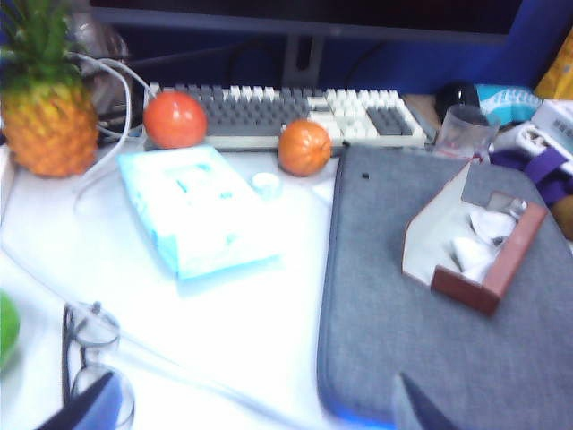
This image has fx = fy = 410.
How far from the camera would you say the point at (9, 160) is (millimeters)? Number only.
485
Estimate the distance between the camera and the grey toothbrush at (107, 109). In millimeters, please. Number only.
Can't see any grey toothbrush.
Does this frame include the case?
Yes.
